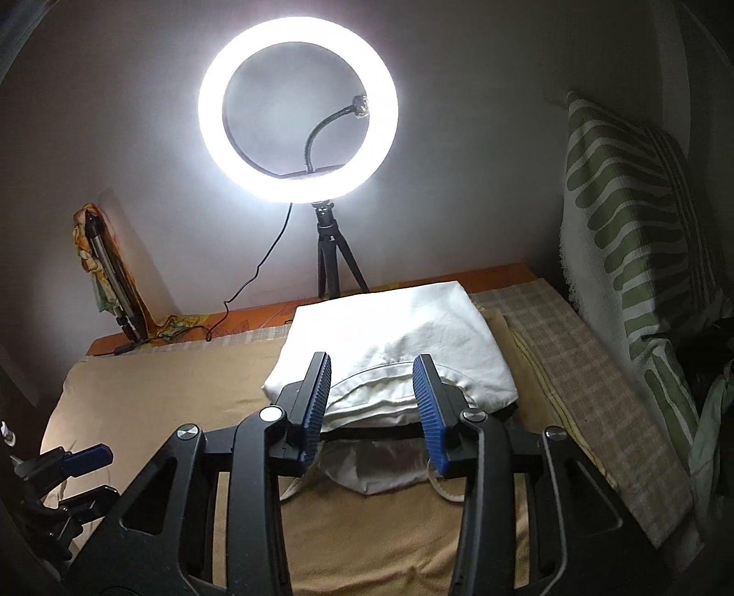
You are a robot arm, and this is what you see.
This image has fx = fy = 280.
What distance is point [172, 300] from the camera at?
523 mm
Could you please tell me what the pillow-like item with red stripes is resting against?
Its stripes are green; it's against the wall.
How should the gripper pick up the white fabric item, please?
Grip a folded edge gently and lift slowly.
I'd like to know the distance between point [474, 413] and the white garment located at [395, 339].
234 mm
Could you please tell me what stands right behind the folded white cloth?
A black tripod holding a ring light.
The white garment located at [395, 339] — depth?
307 mm
